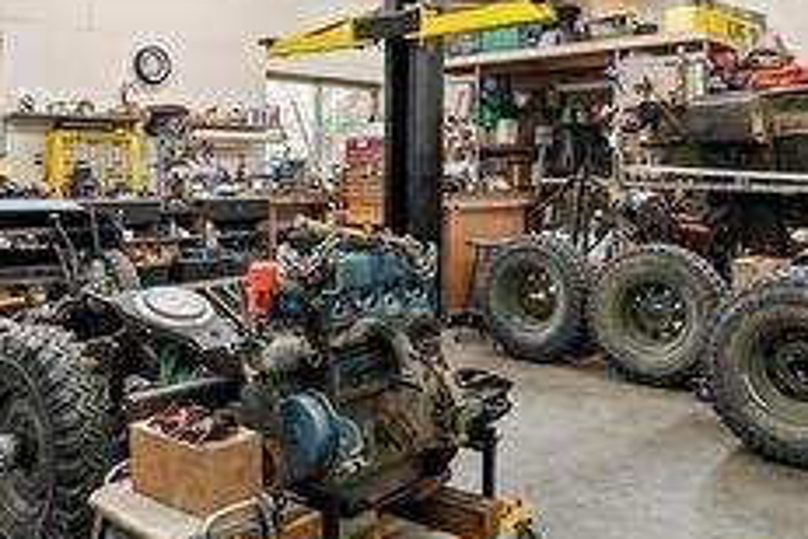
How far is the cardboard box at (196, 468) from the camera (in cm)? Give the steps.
Endpoints: (128, 465), (263, 475)
Actual span ≈ 34.8 cm
Span in pixels = √((263 - 128)² + (475 - 465)²) = 135 px
Focal length ≈ 840 px
Distance from the camera = focal length × actual span / span in pixels = 840 × 34.8 / 135 = 216.5 cm
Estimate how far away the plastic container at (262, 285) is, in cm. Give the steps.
Endpoints: (273, 261), (252, 315)
Actual span ≈ 18.6 cm
Span in pixels = √((273 - 252)² + (315 - 261)²) = 58 px
Distance from the camera = focal length × actual span / span in pixels = 840 × 18.6 / 58 = 269.4 cm
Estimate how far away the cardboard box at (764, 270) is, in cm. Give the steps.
Endpoints: (731, 281), (789, 258)
Actual span ≈ 37.5 cm
Span in pixels = √((789 - 731)² + (281 - 258)²) = 62 px
Distance from the camera = focal length × actual span / span in pixels = 840 × 37.5 / 62 = 508.1 cm
